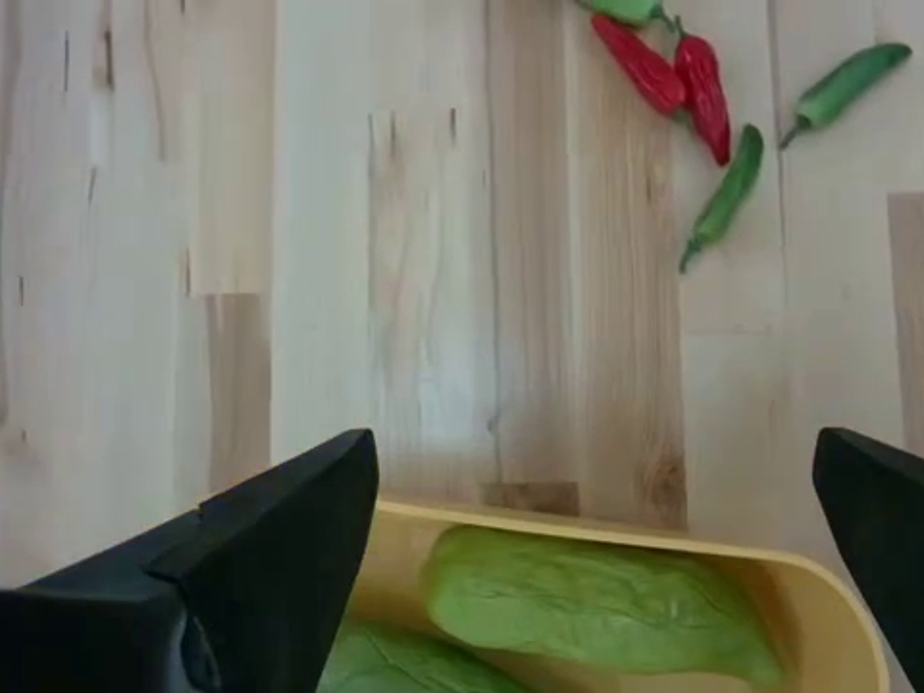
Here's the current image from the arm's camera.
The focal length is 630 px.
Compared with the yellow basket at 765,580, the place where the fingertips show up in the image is higher.
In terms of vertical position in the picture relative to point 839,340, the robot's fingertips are further down.
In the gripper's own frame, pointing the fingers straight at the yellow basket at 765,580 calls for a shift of 6.9cm to the right and 9.5cm down.
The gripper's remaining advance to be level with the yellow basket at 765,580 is 8.2cm.
